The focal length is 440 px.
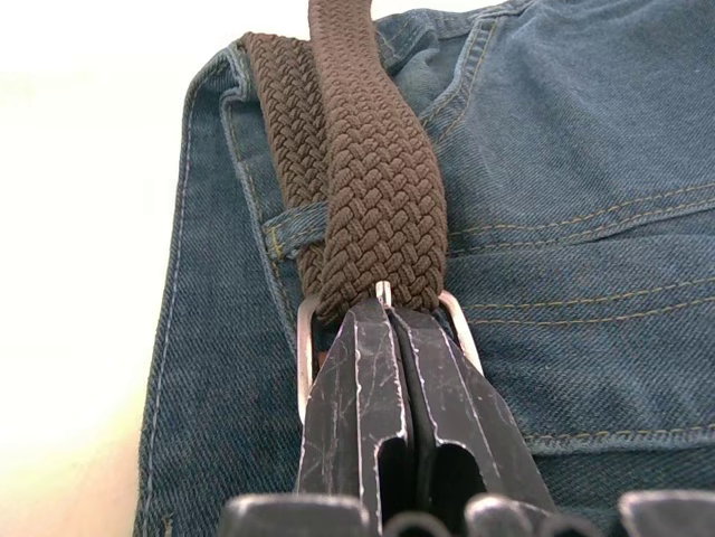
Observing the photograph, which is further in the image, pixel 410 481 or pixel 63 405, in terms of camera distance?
pixel 63 405

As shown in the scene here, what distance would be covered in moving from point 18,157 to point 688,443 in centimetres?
23.2

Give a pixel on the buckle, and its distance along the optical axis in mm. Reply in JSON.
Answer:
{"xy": [384, 326], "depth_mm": 80}

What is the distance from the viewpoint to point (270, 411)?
0.340 ft

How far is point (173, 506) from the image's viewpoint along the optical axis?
0.093 m

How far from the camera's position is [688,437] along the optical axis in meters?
0.090

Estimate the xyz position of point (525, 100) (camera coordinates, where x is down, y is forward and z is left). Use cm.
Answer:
(-6.8, 17.6, -6.9)

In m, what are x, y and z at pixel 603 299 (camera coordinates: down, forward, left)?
(0.008, 0.114, -0.065)

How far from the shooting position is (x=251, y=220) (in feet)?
0.450

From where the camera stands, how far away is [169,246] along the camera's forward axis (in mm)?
139

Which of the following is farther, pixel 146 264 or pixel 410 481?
pixel 146 264

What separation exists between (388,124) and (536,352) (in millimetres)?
70

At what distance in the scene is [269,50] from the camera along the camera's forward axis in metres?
0.155

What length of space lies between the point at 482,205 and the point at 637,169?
60 mm

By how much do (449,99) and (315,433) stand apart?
145 millimetres

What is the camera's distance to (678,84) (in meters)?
0.173

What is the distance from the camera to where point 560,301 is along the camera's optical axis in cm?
11.4

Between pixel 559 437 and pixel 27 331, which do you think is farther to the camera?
pixel 27 331
